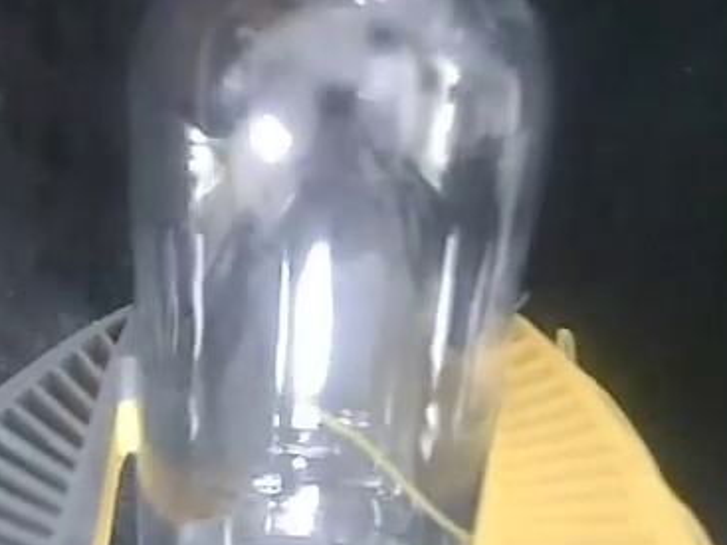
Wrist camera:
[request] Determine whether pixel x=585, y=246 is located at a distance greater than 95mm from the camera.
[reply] Yes
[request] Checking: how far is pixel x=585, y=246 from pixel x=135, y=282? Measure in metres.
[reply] About 0.061m
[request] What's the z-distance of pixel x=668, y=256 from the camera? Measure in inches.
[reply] About 5.0in
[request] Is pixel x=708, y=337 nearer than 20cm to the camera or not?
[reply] Yes
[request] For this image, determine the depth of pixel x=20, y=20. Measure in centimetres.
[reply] About 10.7cm
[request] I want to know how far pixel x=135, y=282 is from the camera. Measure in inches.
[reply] About 4.8in
